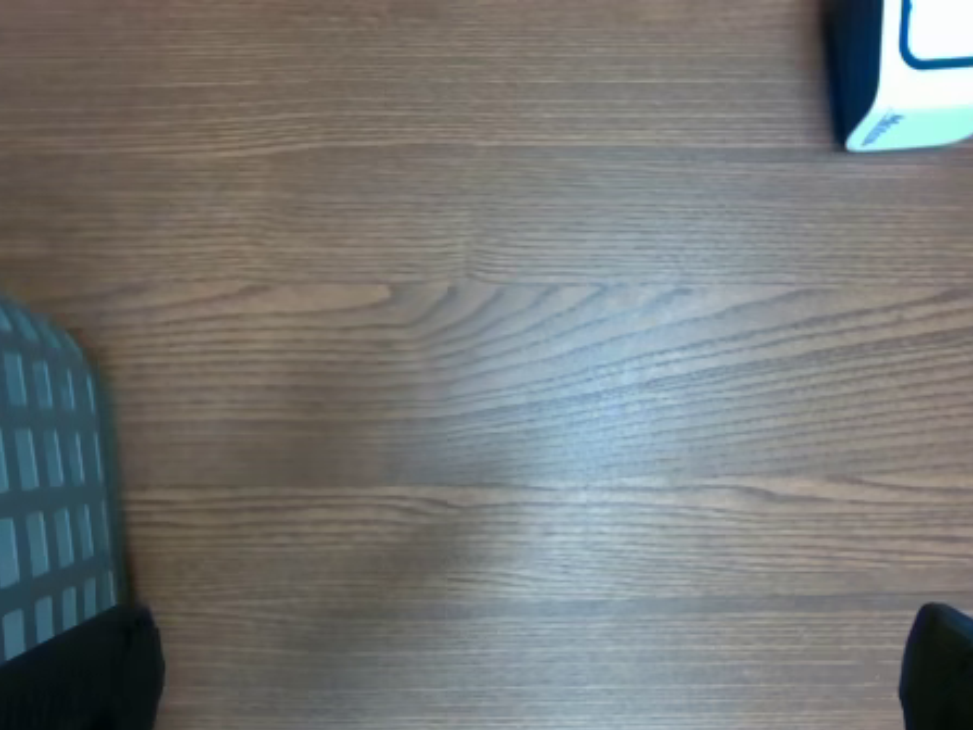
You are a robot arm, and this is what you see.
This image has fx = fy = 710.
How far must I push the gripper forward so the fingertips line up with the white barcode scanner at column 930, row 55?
36.9 cm ahead.
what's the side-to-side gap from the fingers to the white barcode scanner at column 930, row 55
My estimate is 23.0 cm to the right.
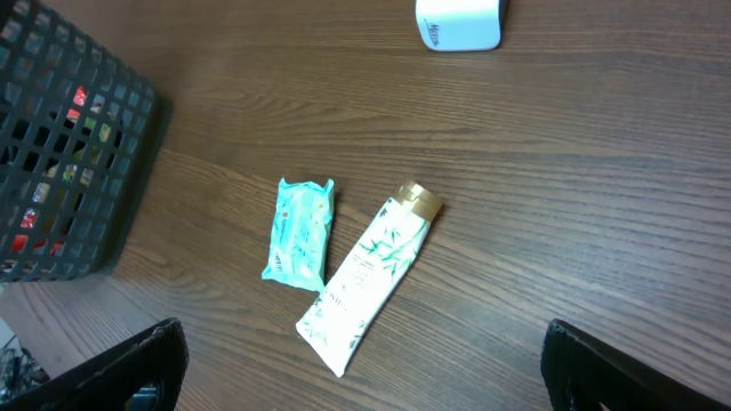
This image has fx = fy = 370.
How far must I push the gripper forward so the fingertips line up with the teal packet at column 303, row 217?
31.4 cm ahead.
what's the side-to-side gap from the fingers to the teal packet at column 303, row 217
My estimate is 7.1 cm to the left.
